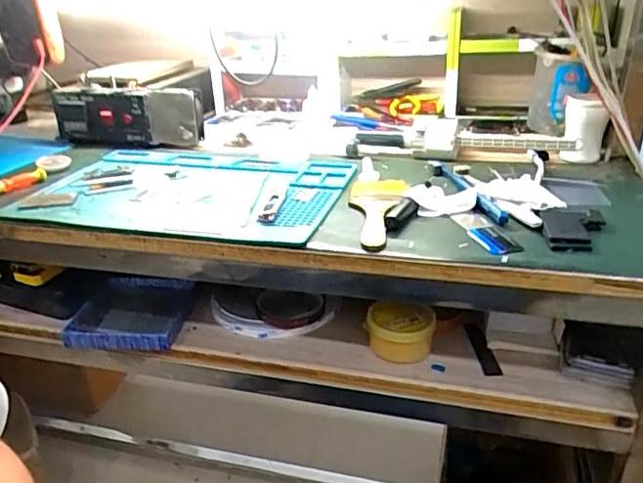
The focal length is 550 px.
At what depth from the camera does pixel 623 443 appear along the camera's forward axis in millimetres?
540

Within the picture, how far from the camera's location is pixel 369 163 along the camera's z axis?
72.9 centimetres

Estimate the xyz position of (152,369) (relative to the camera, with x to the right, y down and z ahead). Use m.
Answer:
(-0.202, 0.153, 0.660)

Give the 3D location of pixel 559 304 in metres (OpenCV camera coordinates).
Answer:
(0.214, 0.057, 0.494)

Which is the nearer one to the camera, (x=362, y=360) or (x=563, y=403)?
(x=563, y=403)

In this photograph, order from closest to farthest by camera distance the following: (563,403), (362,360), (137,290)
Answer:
(563,403) → (362,360) → (137,290)

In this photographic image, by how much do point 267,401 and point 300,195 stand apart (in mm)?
889

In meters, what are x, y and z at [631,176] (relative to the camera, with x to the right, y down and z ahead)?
(0.380, -0.079, 0.672)

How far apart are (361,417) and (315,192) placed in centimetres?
83.1

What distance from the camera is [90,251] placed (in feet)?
1.98

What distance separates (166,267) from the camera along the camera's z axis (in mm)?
583

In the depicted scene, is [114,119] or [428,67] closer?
[114,119]

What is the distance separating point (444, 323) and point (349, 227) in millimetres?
183

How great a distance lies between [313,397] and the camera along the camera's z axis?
62.3 cm

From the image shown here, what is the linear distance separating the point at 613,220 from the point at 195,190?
475mm

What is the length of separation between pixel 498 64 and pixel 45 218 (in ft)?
2.35

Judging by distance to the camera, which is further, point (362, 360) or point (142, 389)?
point (142, 389)

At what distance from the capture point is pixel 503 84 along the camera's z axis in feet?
3.20

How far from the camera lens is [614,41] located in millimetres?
785

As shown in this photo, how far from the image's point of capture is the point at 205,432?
148.4cm

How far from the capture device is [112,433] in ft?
4.22

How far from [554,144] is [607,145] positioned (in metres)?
0.08

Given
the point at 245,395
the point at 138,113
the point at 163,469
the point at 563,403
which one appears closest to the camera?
the point at 563,403
